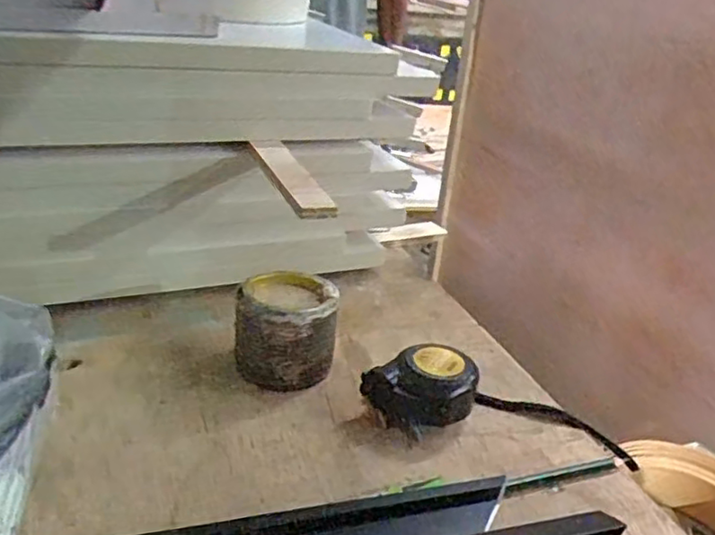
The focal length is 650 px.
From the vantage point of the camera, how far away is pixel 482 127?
141.5cm

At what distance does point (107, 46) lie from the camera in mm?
463

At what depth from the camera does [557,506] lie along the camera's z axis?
1.270 feet

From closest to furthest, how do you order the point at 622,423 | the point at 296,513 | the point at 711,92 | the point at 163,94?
the point at 296,513 → the point at 163,94 → the point at 711,92 → the point at 622,423

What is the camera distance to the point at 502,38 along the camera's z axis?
1.325 m

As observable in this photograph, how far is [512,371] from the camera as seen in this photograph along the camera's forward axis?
50.7 cm

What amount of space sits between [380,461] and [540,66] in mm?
1072

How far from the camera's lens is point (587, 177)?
1238 millimetres

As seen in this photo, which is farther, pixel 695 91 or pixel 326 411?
pixel 695 91

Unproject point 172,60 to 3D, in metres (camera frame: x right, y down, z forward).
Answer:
(-0.137, -0.154, 0.482)

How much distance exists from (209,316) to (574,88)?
961 millimetres

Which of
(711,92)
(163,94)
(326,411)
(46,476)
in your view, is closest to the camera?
(46,476)

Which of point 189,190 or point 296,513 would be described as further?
point 189,190

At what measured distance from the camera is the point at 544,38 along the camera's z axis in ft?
4.082

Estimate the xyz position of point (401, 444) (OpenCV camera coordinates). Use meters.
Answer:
(0.029, 0.115, 0.420)

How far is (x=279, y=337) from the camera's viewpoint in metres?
0.437

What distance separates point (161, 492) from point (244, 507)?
48mm

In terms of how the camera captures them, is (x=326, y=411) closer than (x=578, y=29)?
Yes

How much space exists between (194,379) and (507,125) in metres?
1.070

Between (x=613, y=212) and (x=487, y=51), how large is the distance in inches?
17.42

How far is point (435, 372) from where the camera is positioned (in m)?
0.427

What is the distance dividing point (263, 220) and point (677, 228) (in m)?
0.795

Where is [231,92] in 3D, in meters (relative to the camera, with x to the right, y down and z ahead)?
(-0.100, -0.138, 0.513)
